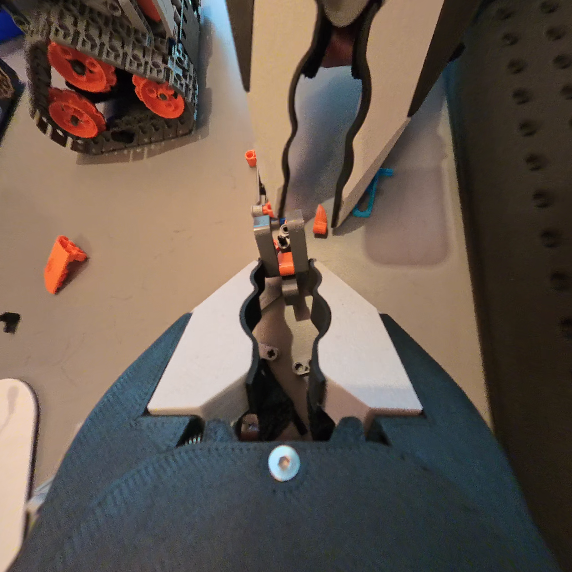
Which is nearer in depth, point column 348, row 305 or point column 261, row 432? Use a full sentence. -> When point column 348, row 305 and point column 261, row 432 are compared by distance to the camera, the closer is point column 348, row 305.
From this vantage point, how far off is point column 168, row 141 (centimetres)? Use a full sentence. -> Point column 168, row 141 lies at roughly 21.6 cm from the camera.
Tell me how far it is between point column 168, row 141 and point column 18, row 506. (Unit: centimetres) Use a full sentence. -> The 3D distance between point column 168, row 141 and point column 18, row 506 comes to 27.8 cm.
Can you tell how far point column 18, row 506 is from the camera (centimetres)? Use a full sentence. -> From where the picture was taken, point column 18, row 506 is about 15.7 cm away.
Range to point column 568, row 102 (centimetres)? Use a full sentence. -> Point column 568, row 102 appears at a camera distance of 13.8 cm.
Estimate the distance that separates point column 350, row 492 and point column 568, row 102. (Unit: centimetres) Use a full sentence. -> The 3D distance between point column 350, row 492 and point column 568, row 102 comes to 21.8 cm.
Could you figure out which of point column 183, row 222 and point column 350, row 492 is farther away? Use a full sentence. -> Of point column 183, row 222 and point column 350, row 492, the one sitting further away is point column 183, row 222.
